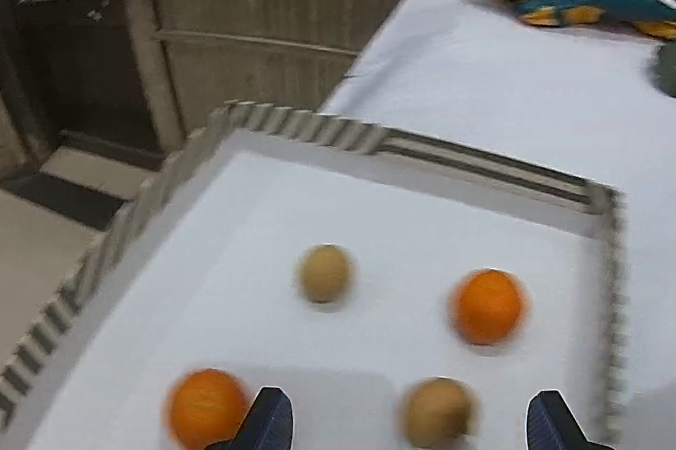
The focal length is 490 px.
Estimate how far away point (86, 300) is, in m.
0.188
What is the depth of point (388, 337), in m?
0.212
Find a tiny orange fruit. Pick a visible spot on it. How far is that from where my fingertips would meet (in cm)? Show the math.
Where the fingertips would meet: pixel (406, 412), depth ≈ 13.1 cm
Tiny orange fruit: pixel (486, 308), depth ≈ 19.6 cm
Forward = object depth - fingertip depth = 19.6 - 13.1 = 6.5 cm
Right of the fingertips ≈ 3.2 cm
Down from the fingertips ≈ -2.5 cm
Distance = √(forward² + right² + down²) = √(6.5² + 3.2² + (-2.5)²) = 7.7 cm
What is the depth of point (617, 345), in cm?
17.6
